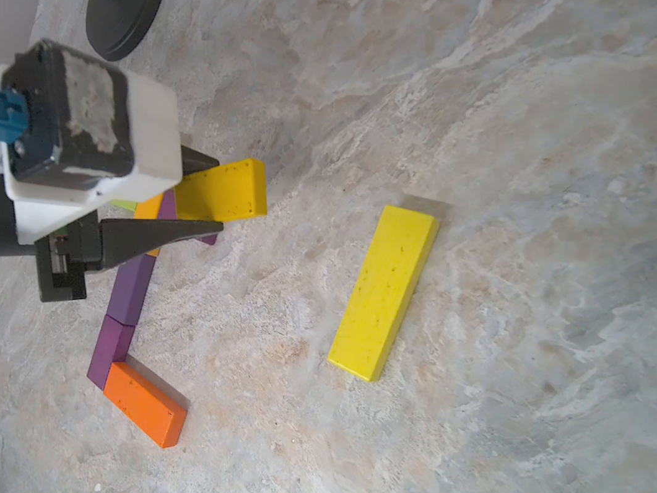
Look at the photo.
### Find the distance between point (469, 103) and the camera. In cm, please.
26.2 centimetres

### If you measured straight from point (469, 103) to point (198, 394) with a ruler, what would you get? In cm, please.
25.6 centimetres

### Which is nearer to the camera, would you say: point (66, 425) or point (472, 217)?
Point (472, 217)

### I need the actual distance from point (197, 240) to point (243, 461), not the on-screen one. In cm, please.
16.7 centimetres

